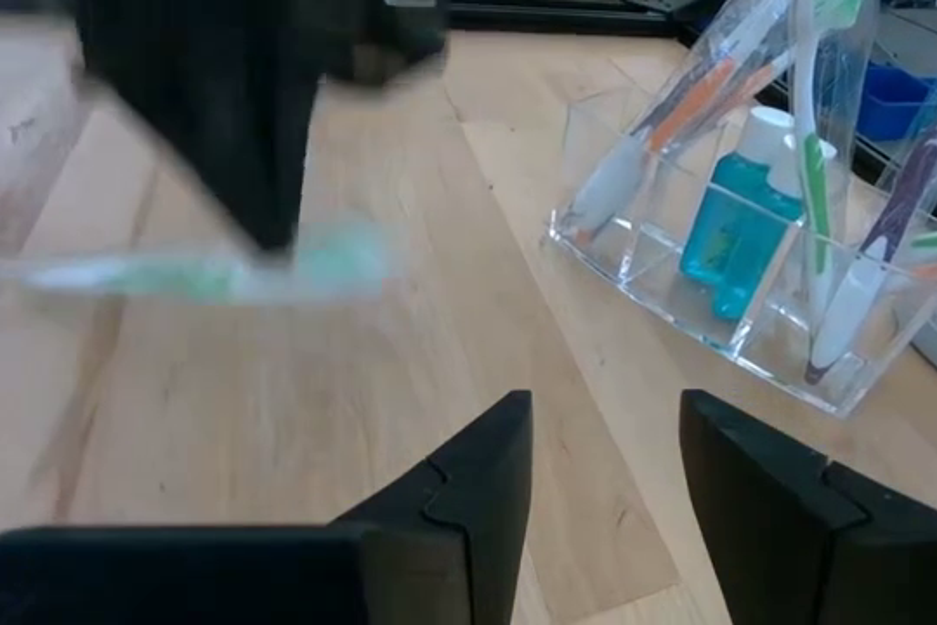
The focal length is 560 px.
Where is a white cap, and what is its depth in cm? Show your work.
Pixel: (769, 122)
Edge pixels: (751, 159), (776, 110)
Span in the image = √((776 - 751)² + (159 - 110)²) = 55 px
True span ≈ 2.5 cm
Depth = focal length · true span / span in the image = 560 · 2.5 / 55 = 25.5 cm
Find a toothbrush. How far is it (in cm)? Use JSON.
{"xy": [927, 158], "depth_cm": 20.7}
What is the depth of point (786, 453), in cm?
7.6
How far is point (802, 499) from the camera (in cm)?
6.4
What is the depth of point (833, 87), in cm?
21.1
